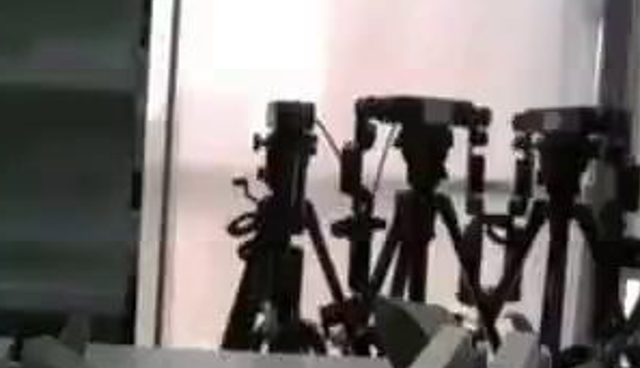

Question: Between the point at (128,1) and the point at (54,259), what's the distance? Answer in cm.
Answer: They're about 57 cm apart.

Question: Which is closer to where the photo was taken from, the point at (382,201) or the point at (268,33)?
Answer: The point at (382,201), it seems.

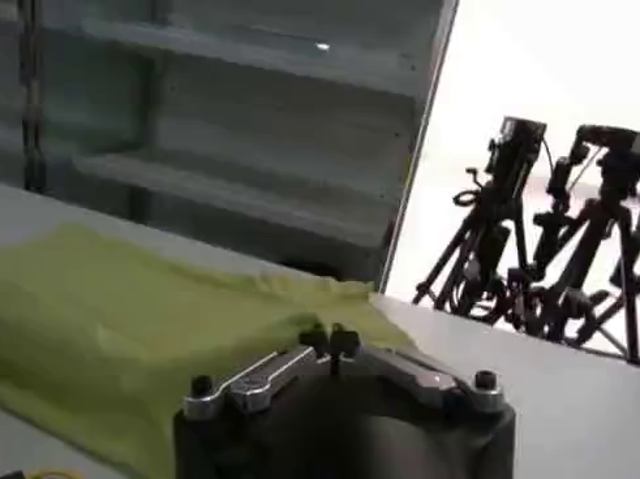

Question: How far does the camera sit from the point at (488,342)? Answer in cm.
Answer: Its depth is about 52 cm.

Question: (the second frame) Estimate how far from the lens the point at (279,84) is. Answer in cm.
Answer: About 138 cm.

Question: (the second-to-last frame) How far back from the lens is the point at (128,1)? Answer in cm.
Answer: I'd estimate 148 cm.

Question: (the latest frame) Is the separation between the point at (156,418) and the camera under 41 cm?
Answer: Yes

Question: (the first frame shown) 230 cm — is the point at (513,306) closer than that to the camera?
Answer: Yes

